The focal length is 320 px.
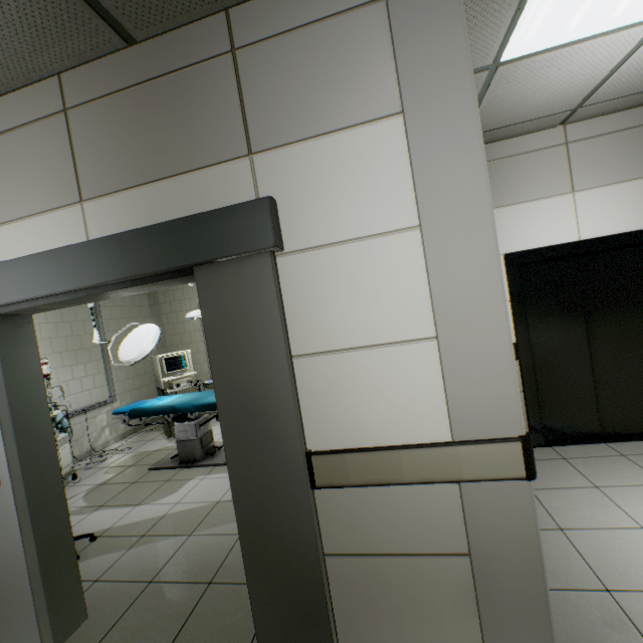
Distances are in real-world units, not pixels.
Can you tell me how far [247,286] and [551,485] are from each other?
10.2ft

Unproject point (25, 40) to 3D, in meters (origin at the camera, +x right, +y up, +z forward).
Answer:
(-1.40, 1.33, 1.52)

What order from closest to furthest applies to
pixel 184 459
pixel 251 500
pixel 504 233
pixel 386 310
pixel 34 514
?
1. pixel 386 310
2. pixel 251 500
3. pixel 34 514
4. pixel 504 233
5. pixel 184 459

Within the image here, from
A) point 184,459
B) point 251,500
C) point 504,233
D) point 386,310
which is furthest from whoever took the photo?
point 184,459

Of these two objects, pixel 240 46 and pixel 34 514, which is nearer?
pixel 240 46

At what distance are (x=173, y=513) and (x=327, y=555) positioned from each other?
8.04 feet

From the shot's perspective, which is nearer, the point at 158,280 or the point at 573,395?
the point at 158,280

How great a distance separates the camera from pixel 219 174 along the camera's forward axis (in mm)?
1598

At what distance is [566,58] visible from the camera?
2258mm

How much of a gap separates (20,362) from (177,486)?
2.56m

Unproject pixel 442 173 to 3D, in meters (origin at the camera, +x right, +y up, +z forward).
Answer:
(0.52, 0.63, 1.37)

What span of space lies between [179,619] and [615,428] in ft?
14.3

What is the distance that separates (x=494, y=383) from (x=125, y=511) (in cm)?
401

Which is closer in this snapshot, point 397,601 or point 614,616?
point 397,601

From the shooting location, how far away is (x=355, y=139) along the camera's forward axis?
57.4 inches

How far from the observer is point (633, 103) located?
10.0ft

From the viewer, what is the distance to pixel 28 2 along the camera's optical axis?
1357 mm

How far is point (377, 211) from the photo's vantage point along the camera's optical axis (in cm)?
146

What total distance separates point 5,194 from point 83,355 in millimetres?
4718

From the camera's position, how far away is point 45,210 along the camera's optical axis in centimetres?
182

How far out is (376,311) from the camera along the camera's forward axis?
1.48 metres

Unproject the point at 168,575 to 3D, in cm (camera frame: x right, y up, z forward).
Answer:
(-118, -195, 247)

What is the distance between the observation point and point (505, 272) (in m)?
3.45
